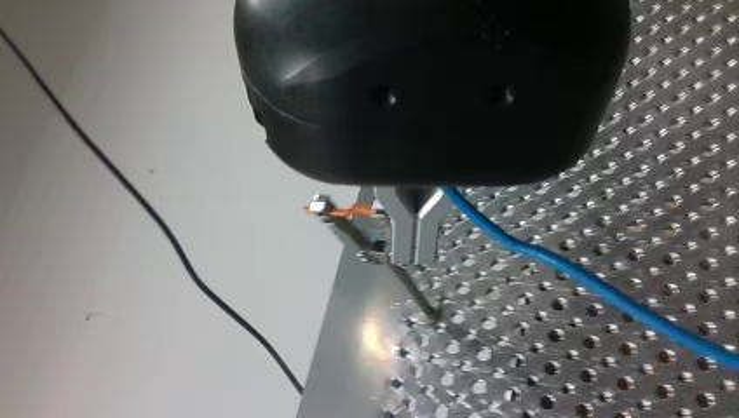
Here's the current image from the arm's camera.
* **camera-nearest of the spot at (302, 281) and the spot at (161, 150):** The spot at (302, 281)
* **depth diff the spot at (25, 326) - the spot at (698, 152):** 3.2 ft
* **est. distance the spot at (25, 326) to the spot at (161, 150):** 1.8 ft
